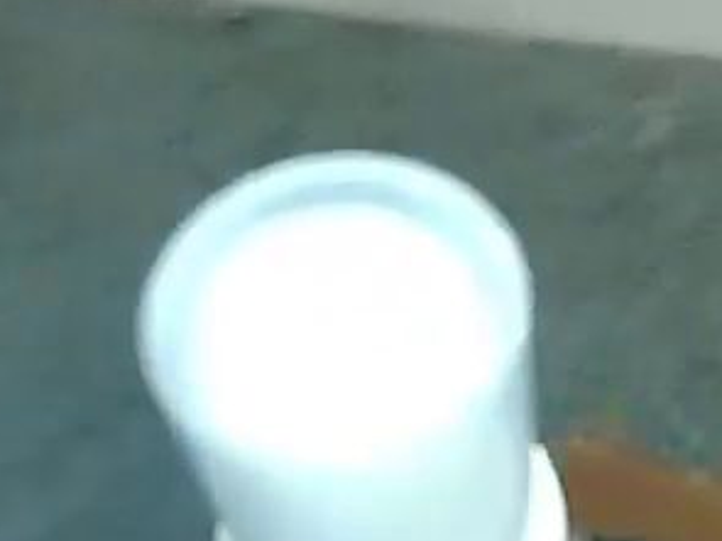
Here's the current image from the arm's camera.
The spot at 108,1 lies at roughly 16.6 inches from the camera.
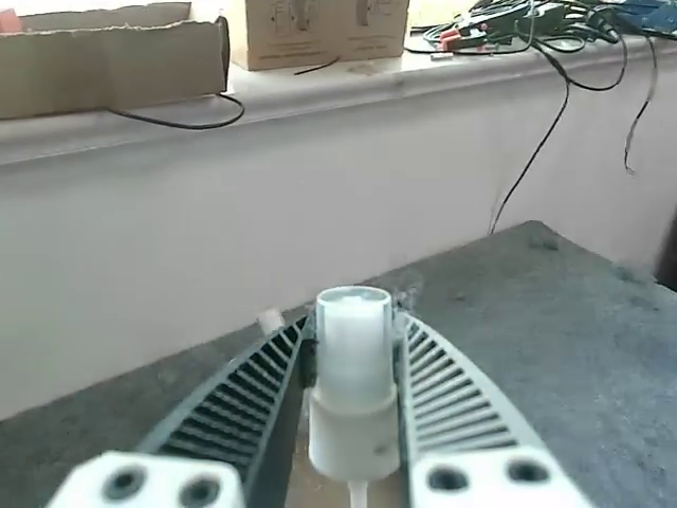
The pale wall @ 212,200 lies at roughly 18.3 inches from the camera.
